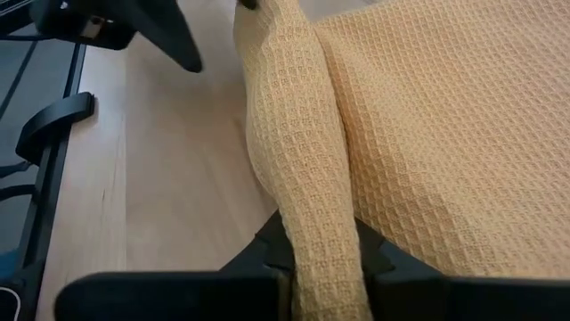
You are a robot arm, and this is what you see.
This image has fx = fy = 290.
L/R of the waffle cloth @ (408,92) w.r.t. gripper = Right.
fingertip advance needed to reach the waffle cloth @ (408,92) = 4.9 cm.
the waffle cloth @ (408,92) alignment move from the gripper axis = Right: 5.0 cm / up: 3.8 cm.
